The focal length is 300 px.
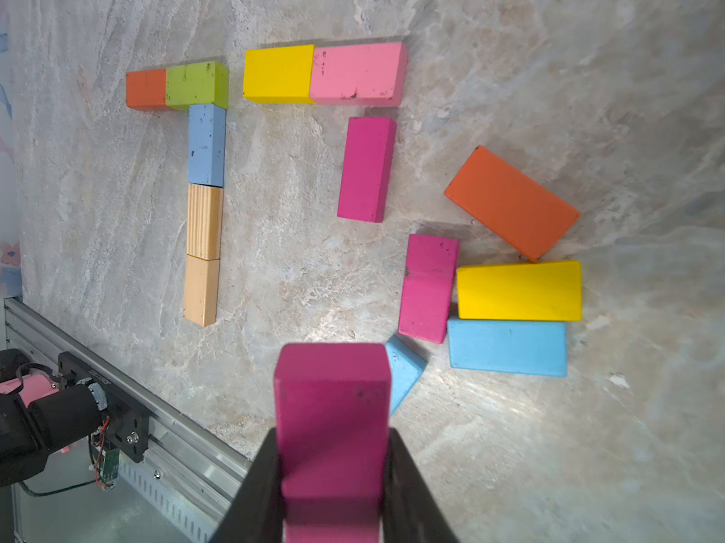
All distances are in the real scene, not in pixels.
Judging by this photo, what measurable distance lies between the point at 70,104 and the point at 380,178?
0.415 meters

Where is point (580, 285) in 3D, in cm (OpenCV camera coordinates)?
(11.0, 0.7, 16.4)

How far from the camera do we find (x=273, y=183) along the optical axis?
0.798ft

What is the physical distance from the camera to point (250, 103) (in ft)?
0.804

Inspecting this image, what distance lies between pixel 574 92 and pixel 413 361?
6.55 inches

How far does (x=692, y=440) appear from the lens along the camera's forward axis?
0.165 m

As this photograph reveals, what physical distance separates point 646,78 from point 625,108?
0.013 m

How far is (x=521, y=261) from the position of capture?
186 mm

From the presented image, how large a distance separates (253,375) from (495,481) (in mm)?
201

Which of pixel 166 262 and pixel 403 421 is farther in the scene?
pixel 166 262

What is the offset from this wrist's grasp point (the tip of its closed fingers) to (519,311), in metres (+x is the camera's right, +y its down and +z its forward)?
(0.093, -0.030, 0.080)

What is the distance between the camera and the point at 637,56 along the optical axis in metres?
0.158

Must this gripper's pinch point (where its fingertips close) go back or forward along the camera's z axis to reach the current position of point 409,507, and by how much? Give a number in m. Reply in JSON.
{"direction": "back", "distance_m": 0.032}

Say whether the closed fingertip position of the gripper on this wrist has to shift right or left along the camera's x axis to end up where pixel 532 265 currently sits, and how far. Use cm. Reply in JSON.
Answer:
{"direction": "right", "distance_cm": 9.7}

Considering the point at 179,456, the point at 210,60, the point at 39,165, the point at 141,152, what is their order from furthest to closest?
the point at 39,165 > the point at 179,456 > the point at 141,152 > the point at 210,60

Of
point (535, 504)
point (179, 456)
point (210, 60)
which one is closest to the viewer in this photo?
point (535, 504)

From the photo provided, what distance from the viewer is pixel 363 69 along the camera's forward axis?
0.631 ft

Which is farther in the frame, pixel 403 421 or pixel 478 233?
pixel 403 421

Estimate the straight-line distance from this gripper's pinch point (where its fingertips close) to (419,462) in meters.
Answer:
0.156

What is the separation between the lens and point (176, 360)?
314 millimetres

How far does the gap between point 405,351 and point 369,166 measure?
0.117 m

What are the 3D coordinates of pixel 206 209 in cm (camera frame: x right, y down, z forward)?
(-13.6, -5.0, 25.6)

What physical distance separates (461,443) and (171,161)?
33.8cm

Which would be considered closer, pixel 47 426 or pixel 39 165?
pixel 47 426

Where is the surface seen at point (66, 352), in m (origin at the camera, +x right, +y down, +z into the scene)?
(-0.421, 0.108, 0.402)

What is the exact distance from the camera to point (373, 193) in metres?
0.198

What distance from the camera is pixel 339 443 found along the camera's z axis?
0.244 feet
